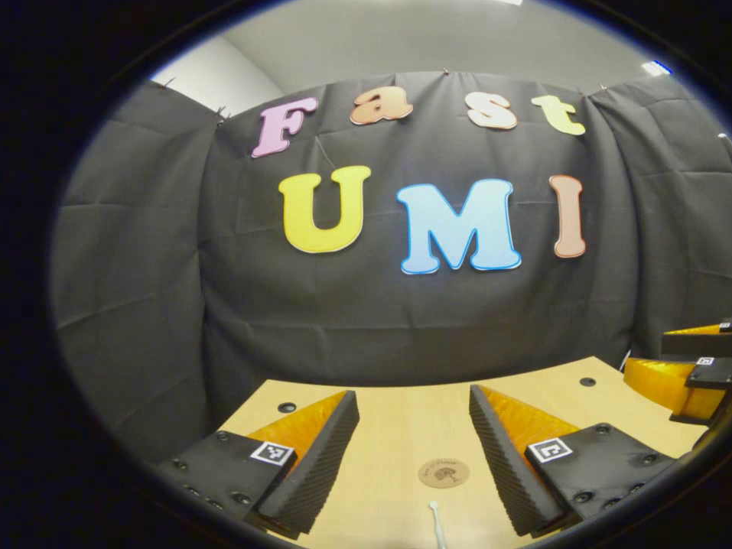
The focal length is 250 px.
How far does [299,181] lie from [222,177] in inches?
20.34

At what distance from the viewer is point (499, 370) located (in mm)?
775

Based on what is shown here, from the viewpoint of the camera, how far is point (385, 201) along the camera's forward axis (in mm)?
864

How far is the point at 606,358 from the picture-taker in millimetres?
628

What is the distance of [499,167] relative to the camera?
72.9 cm

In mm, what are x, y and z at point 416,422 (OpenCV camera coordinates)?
(112, 440, 523)

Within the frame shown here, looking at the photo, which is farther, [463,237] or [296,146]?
[296,146]

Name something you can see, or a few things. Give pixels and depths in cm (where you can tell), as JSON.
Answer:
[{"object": "thin toothbrush", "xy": [437, 524]}, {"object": "round brown cork coaster", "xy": [444, 473]}, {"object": "pale wooden desktop", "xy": [398, 428], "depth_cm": 50.8}]

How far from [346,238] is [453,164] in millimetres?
508

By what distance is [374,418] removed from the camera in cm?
56.4

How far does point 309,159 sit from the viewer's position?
932 mm

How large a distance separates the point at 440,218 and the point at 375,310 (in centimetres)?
43.8

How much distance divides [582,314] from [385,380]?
855 millimetres

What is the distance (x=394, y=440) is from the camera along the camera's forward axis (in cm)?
46.1

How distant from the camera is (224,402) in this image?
3.340 feet

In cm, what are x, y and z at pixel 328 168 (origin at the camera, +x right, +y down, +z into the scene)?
(-17.0, -48.7, 91.3)

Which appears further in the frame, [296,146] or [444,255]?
[296,146]

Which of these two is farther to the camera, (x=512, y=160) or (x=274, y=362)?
(x=274, y=362)
